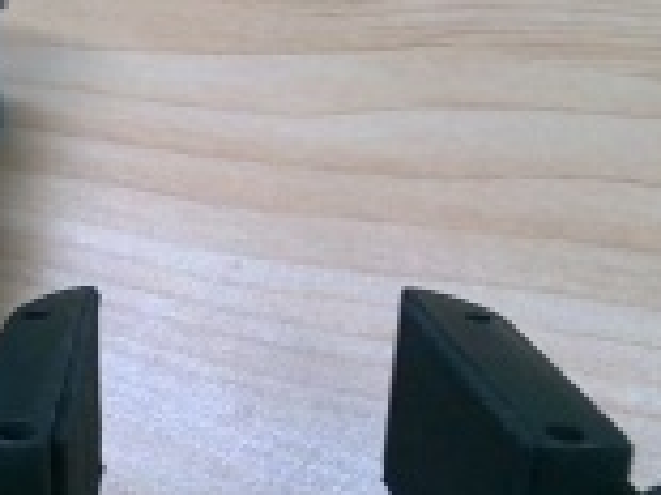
[request] Depth estimate for the surface at [607, 305], please.
[reply] 15.0 cm
[request] Please tell me the depth of the surface at [441, 44] as seen from the camera.
[reply] 18.4 cm
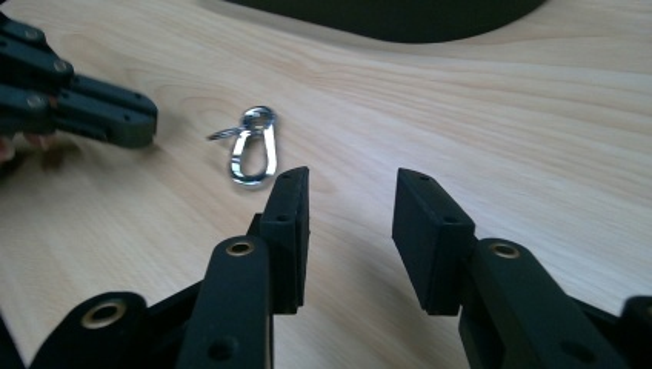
[request] Depth estimate for the surface at [56, 189], please.
[reply] 19.6 cm
[request] Please tell me the depth of the surface at [480, 105] as seen from the camera.
[reply] 15.2 cm
